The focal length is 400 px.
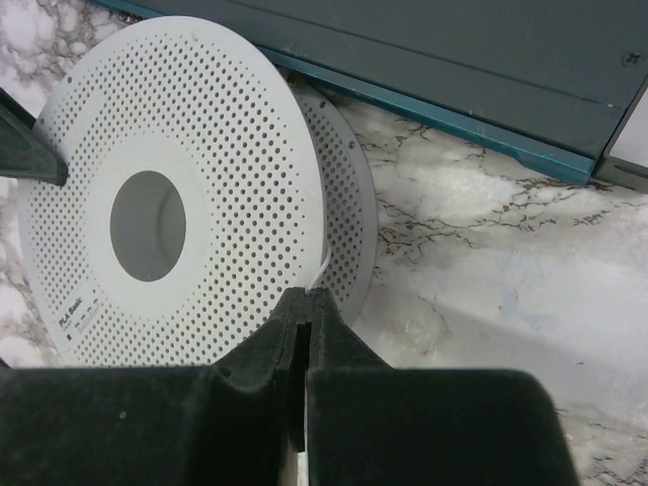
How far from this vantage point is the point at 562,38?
0.127 m

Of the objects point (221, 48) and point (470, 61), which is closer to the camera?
point (470, 61)

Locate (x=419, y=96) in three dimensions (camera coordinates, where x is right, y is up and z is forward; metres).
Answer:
(0.036, 0.057, 0.151)

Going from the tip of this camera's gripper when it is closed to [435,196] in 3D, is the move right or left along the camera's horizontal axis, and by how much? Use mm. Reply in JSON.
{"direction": "right", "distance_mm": 59}

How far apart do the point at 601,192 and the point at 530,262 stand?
0.039 m

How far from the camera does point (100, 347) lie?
20.6 cm

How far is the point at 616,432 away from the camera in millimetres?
157

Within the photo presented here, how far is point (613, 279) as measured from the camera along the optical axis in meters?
0.157

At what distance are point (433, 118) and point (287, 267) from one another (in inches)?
3.15

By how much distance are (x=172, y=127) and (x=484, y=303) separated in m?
0.166

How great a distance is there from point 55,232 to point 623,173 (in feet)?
0.882

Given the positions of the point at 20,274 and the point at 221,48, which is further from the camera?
the point at 20,274

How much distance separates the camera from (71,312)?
217 millimetres

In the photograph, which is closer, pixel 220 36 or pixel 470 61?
pixel 470 61

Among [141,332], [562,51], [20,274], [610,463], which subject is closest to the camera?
[562,51]

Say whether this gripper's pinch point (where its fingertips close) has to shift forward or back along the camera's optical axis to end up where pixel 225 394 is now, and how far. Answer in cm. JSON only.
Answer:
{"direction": "back", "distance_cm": 11.0}

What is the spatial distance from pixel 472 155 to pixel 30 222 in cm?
24.6

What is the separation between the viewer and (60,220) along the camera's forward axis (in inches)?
8.71

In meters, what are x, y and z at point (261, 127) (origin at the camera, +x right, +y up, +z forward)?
(-0.026, 0.048, 0.161)

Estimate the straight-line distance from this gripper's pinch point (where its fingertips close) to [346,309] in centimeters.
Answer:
6.5

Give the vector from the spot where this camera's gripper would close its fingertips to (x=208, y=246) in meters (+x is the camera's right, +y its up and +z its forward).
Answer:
(-0.046, 0.019, 0.026)

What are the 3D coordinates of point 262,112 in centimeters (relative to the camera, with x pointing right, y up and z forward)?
(-2.6, 5.4, 16.1)

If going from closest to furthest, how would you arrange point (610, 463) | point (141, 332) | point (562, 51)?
point (562, 51) < point (610, 463) < point (141, 332)

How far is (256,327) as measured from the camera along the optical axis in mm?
163

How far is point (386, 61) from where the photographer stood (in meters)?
0.158

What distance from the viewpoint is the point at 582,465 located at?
0.534 feet
